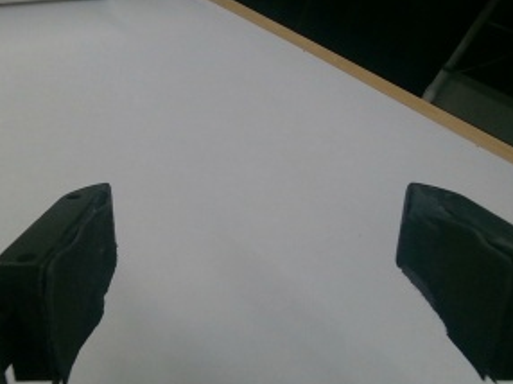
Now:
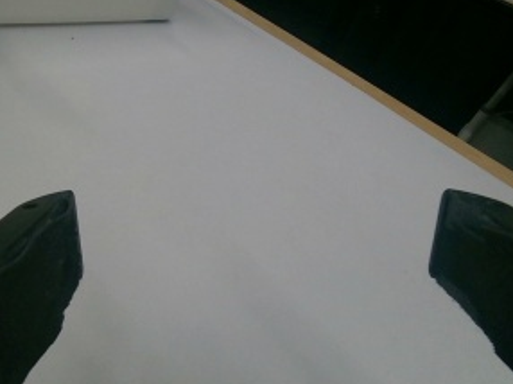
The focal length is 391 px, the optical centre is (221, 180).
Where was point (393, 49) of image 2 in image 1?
[353, 15]
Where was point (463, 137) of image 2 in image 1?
[428, 98]
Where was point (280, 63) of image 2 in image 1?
[228, 34]
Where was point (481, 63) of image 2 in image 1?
[440, 22]
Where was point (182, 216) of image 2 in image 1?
[117, 205]
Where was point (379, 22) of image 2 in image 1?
out of view
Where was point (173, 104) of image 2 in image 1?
[108, 85]
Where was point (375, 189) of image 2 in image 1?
[331, 156]
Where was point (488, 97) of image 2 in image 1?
[449, 56]
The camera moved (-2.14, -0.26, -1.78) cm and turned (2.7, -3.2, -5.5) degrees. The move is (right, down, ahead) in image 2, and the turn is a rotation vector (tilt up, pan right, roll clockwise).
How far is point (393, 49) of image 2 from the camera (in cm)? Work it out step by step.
Same point in image 1: (353, 15)
Lens distortion: small
Corrected for the turn = (353, 15) rotated by (-2.7, 3.2, 5.5) degrees = (390, 47)
Shift in x = 390 - 393 = -3 px, too small to triangulate
Estimated depth ~ 160.2 cm
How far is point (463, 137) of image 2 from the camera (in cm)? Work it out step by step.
Same point in image 1: (428, 98)
Lens distortion: small
Corrected for the turn = (428, 98) rotated by (-2.7, 3.2, 5.5) degrees = (461, 136)
Shift in x = 461 - 463 = -2 px, too small to triangulate
Estimated depth ~ 153.2 cm
